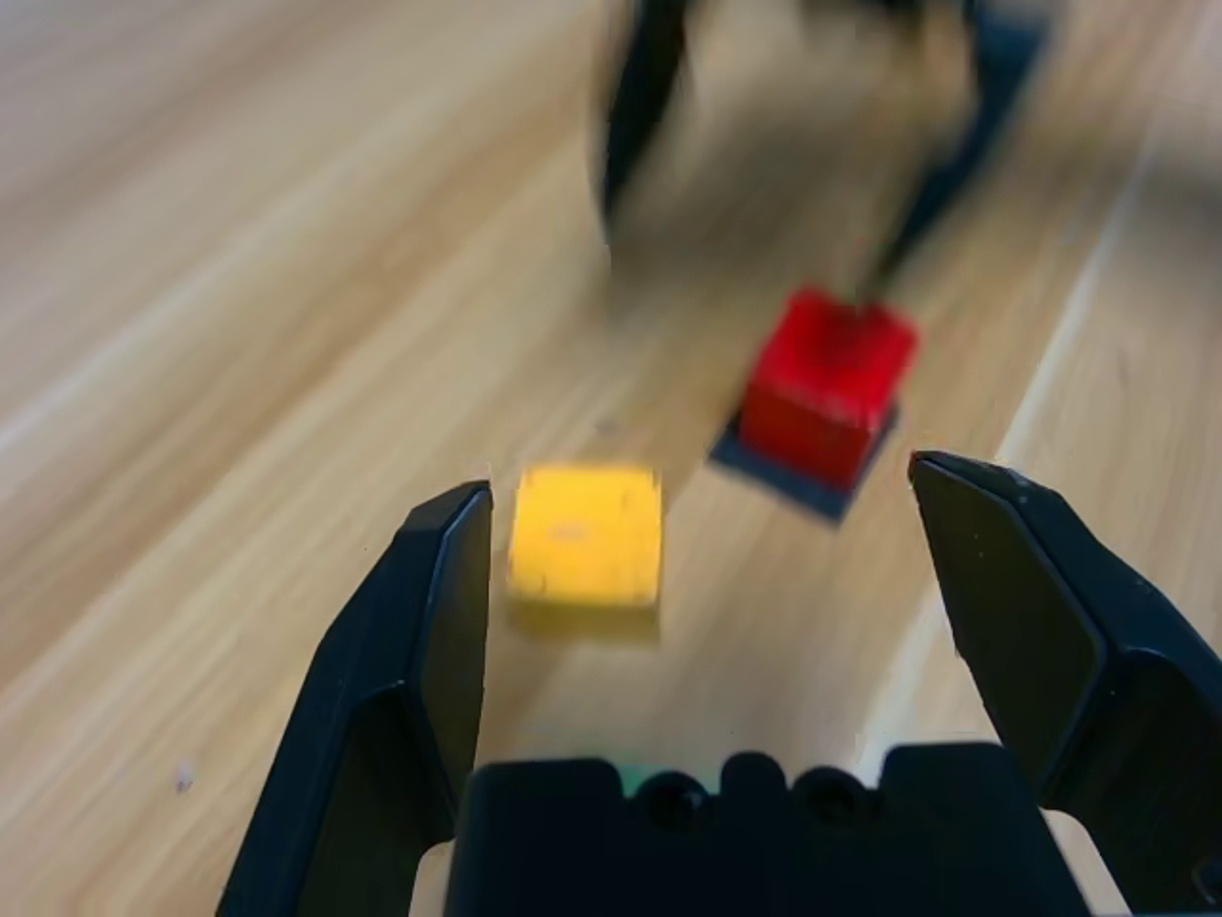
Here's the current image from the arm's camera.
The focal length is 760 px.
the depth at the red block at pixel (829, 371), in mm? 229 millimeters
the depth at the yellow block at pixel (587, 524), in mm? 206 millimeters
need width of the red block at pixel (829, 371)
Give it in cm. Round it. 4 centimeters
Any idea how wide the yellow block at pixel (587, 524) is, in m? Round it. 0.04 meters
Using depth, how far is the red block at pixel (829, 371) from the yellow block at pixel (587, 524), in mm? 88 millimeters
